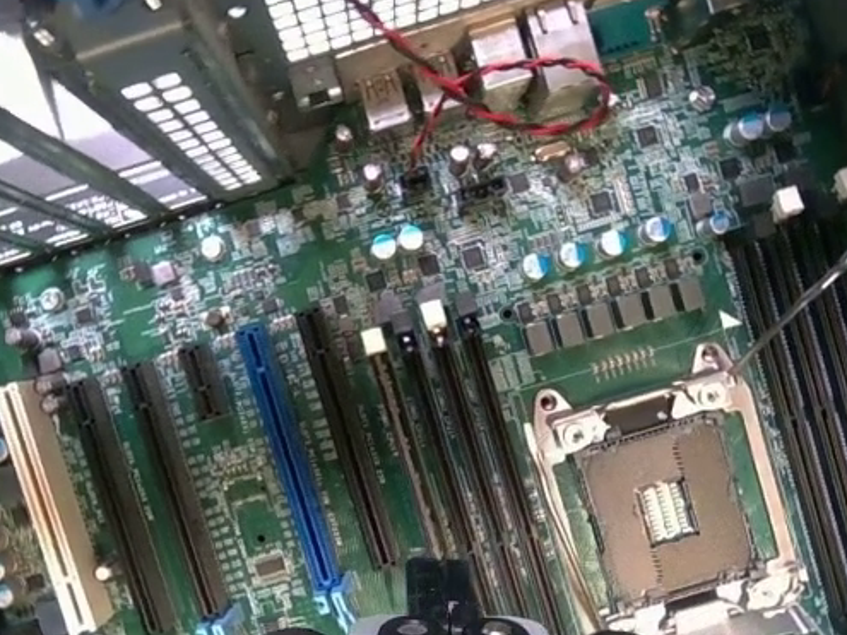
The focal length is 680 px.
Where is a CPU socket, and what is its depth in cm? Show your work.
Pixel: (671, 510)
Opposite edges: (553, 528), (774, 467)
Span in pixels = √((774 - 553)² + (528 - 467)²) = 229 px
Actual span ≈ 7.8 cm
Depth = focal length × actual span / span in pixels = 680 × 7.8 / 229 = 23.2 cm
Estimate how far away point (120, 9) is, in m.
0.115
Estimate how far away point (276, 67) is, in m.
0.187
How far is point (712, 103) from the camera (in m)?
0.222
